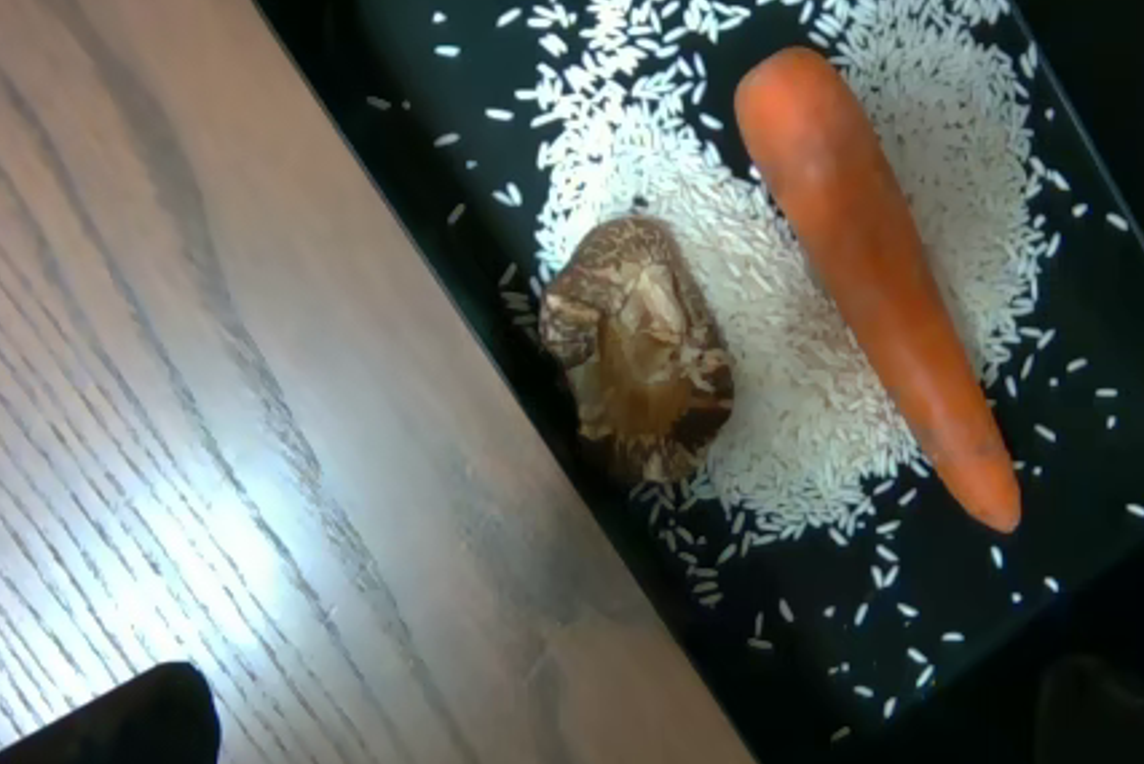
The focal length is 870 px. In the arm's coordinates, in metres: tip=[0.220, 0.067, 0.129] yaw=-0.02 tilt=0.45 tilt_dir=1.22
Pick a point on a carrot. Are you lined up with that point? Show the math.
Carrot: at (877, 290)
Going straight down, the gripper lands at: (542, 505)
Error right in the picture ≈ 0.081 m
Error up in the picture ≈ 0.058 m
Picture right, in the arm's axes = (cos(yaw), sin(yaw)) = (cos(-0.02), sin(-0.02)) = (1.000, -0.020)
Picture up, in the arm's axes = (-sin(yaw), cos(yaw)) = (0.020, 1.000)
Move = error right × picture right + error up × picture up = 0.081 × (1.000, -0.020) + 0.058 × (0.020, 1.000) = (0.082, 0.056) m
New position = tip + move = (0.220, 0.067) + (0.082, 0.056) = (0.302, 0.123) m
Length of the move = √(0.082² + 0.056²) = 0.099 m
Lined up (within 0.02 m)? 0.099 ≥ 0.02, so no
